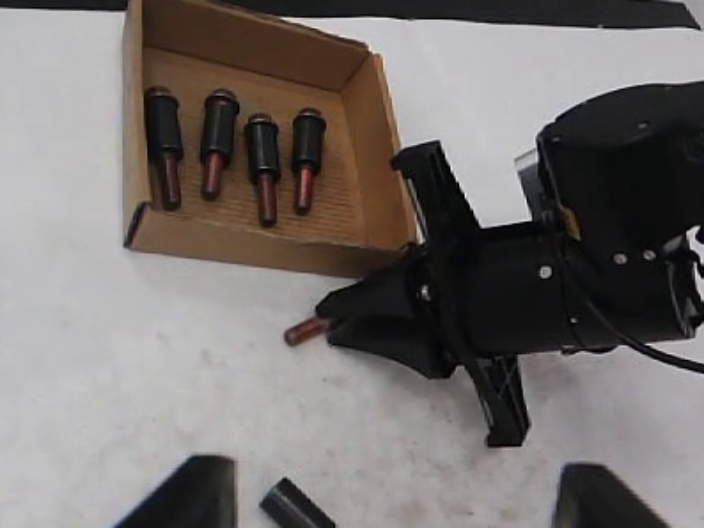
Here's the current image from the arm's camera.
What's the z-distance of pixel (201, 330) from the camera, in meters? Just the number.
0.444
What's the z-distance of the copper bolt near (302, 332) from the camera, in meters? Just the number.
0.460
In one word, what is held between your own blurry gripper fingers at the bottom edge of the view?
Nothing
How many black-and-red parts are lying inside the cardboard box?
Four parts
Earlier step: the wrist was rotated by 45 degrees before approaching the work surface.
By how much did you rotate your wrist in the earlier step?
45 degrees
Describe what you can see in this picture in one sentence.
A black robot arm grips a reddish rod beside an open cardboard box of black-and-red pin-like parts on a white surface, with a loose black tube near the bottom edge.
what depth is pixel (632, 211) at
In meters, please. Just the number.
0.349
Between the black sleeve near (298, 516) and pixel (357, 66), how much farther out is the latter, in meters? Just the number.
0.171
